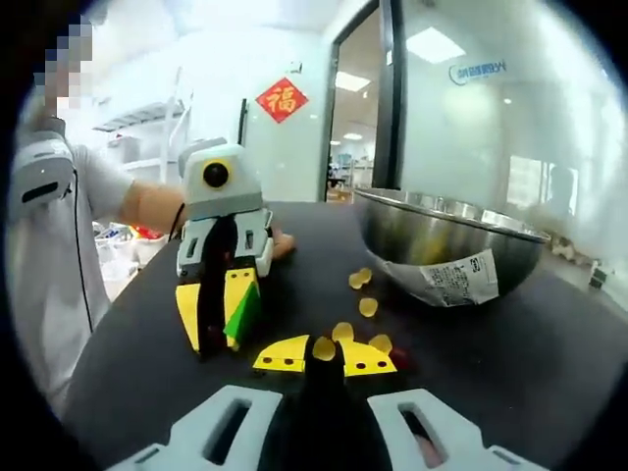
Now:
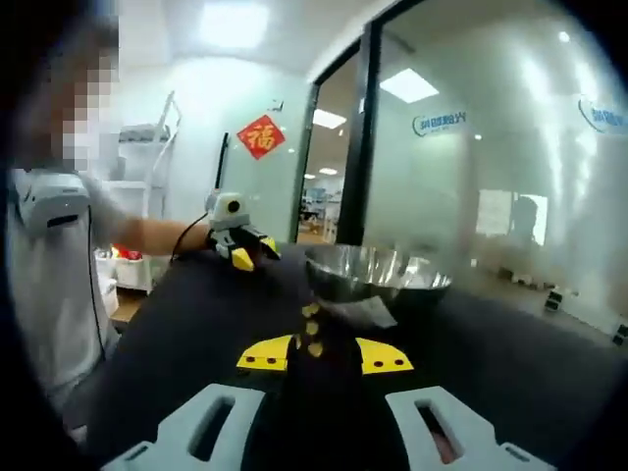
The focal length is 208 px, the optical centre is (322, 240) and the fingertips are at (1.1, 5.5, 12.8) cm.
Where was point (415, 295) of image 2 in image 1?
[517, 247]
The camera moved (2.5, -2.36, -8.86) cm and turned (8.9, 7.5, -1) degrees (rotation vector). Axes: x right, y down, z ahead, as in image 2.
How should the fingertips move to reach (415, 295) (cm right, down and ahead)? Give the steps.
Same point in image 1: (517, 247)
Lens distortion: too large to triangulate
Estimated depth ≈ 18.0 cm
Right of the camera ≈ 9.0 cm
Down from the camera ≈ 5.4 cm
From the fingertips = (right, down, depth) − fingertips = (9.0, 5.4, 18.0) − (1.1, 5.5, 12.8) = (7.9, -0.1, 5.2) cm
Between the fingers? no
